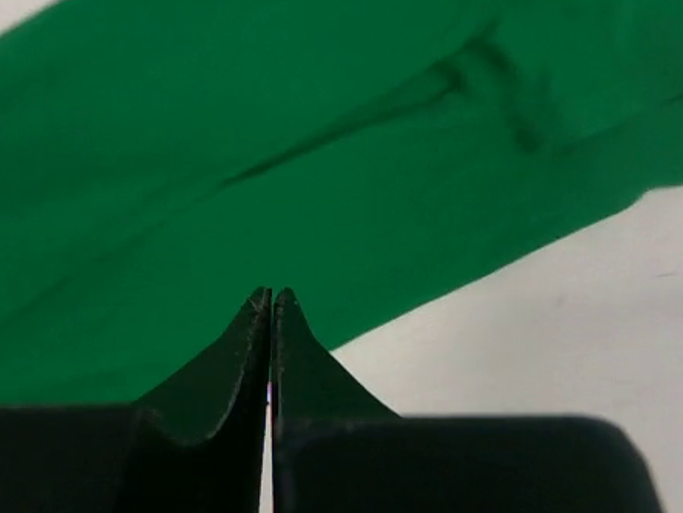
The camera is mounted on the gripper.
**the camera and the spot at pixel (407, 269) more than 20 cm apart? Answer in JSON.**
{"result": true}

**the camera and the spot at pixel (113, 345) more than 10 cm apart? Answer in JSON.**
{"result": true}

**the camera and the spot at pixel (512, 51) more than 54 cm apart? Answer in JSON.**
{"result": false}

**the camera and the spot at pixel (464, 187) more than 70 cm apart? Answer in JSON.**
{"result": false}

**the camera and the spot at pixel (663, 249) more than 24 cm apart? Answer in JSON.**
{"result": true}

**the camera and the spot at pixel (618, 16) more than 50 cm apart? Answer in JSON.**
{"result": false}

